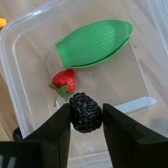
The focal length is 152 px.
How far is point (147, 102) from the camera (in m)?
0.191
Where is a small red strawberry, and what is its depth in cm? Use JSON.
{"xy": [64, 81], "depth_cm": 18.4}
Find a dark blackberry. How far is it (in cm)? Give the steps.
Position in the image: (85, 113)
Edges: (83, 92), (88, 132)
Size in the image = √((88 - 83)² + (132 - 92)²) = 40 px
True size ≈ 2.7 cm
Distance = focal length × true size / size in the image = 152 × 2.7 / 40 = 10.3 cm
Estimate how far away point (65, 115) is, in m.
0.083
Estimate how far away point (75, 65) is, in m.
0.180
